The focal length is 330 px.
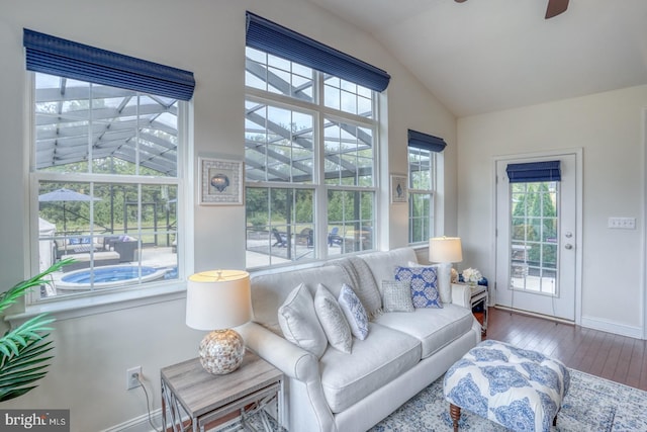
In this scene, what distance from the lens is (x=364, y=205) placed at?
11.6ft

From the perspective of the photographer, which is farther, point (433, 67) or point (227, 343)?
point (433, 67)

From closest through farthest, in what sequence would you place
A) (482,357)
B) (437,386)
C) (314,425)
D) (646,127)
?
(314,425)
(482,357)
(437,386)
(646,127)

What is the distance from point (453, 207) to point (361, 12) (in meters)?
2.83

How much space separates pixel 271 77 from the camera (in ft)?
8.95

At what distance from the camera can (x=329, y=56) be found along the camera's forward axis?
2.96 m

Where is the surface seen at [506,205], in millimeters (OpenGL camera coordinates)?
(2424, 134, -4328)

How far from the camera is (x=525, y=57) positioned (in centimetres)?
339

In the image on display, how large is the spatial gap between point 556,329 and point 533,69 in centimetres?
288

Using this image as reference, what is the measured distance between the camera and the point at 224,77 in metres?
2.33

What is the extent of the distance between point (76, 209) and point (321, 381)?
169cm

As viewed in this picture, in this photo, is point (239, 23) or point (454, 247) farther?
point (454, 247)

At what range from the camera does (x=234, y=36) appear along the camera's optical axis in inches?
93.1

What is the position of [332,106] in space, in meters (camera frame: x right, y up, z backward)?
(0.08, 1.06, -3.19)

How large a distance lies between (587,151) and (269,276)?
383 centimetres

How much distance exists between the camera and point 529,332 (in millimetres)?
3596

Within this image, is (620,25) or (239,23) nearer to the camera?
(239,23)

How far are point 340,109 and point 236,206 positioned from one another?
155 centimetres

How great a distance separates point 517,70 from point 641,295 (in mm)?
2707

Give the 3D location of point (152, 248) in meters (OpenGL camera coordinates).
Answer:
(-1.12, -0.21, -2.13)

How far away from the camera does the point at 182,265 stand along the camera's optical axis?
225 cm

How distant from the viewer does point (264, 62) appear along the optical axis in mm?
2691

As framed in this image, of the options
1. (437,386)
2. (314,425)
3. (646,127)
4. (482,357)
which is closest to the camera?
(314,425)
